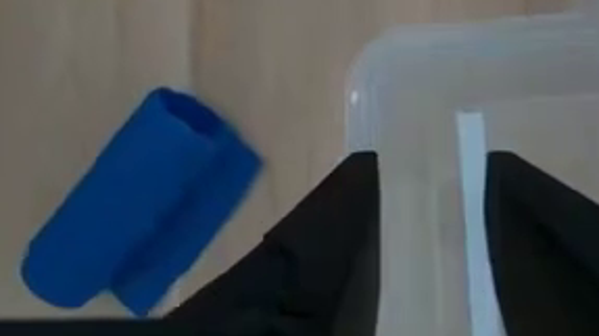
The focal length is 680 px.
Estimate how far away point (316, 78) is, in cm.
34.0
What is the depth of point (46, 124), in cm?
36.7
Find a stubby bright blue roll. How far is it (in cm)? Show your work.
Location: (138, 220)
Opposite edges: (70, 305), (218, 116)
Size in pixels = √((218 − 70)² + (305 − 116)²) = 240 px
Physical size ≈ 11.2 cm
Distance = focal length × physical size ÷ size in pixels = 680 × 11.2 ÷ 240 = 31.7 cm
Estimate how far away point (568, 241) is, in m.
0.075
